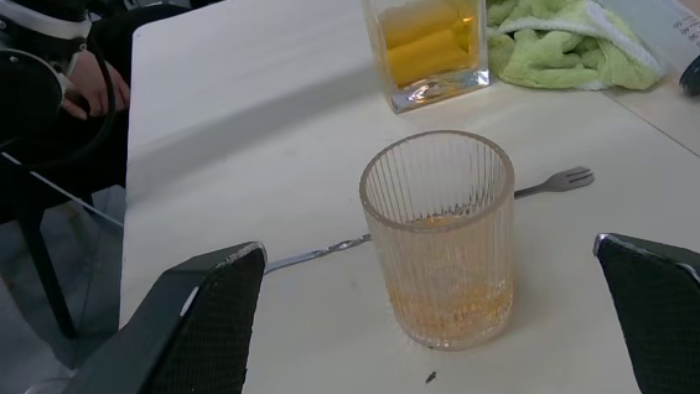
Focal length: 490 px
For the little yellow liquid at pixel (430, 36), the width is 7.7 centimetres.
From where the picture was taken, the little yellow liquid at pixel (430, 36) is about 38.7 centimetres away.
